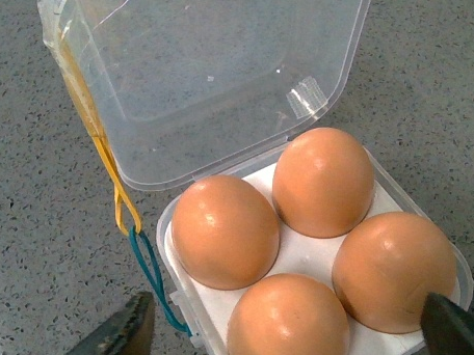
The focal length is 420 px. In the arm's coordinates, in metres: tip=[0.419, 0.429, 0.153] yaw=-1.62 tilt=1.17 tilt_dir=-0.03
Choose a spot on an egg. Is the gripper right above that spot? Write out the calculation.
Egg: pixel (288, 337)
Where the gripper would land: (278, 350)
Offset right in the picture ≈ 0.004 m
Offset up in the picture ≈ 0.004 m
Picture right, in the arm's axes = (cos(yaw), sin(yaw)) = (cos(-1.62), sin(-1.62)) = (-0.049, -0.999)
Picture up, in the arm's axes = (-sin(yaw), cos(yaw)) = (0.999, -0.049)
Move = offset right × picture right + offset up × picture up = 0.004 × (-0.049, -0.999) + 0.004 × (0.999, -0.049) = (0.004, -0.004) m
Goal = tip + move = (0.419, 0.429) + (0.004, -0.004) = (0.423, 0.425) m
Length of the move = √(0.004² + (-0.004)²) = 0.006 m
Lined up (within 0.02 m)? 0.006 < 0.02, so yes
